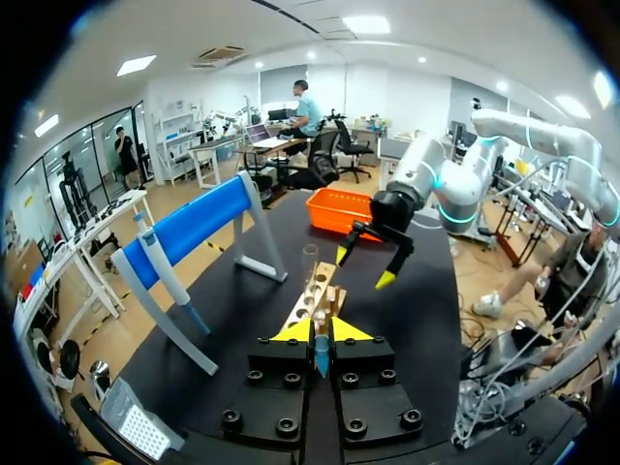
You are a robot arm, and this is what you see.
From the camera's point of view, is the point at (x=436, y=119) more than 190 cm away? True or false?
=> true
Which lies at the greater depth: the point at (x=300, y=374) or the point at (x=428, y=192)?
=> point at (x=428, y=192)
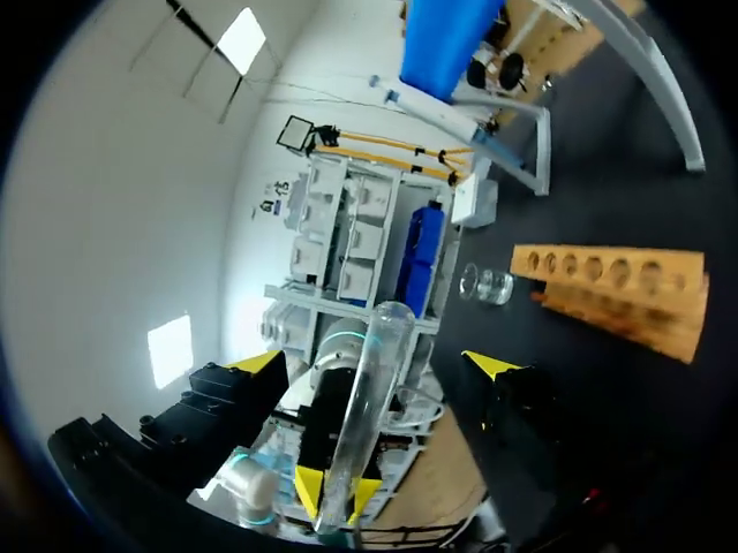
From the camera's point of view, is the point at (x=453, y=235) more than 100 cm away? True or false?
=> true
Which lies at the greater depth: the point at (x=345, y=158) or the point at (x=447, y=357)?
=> point at (x=345, y=158)
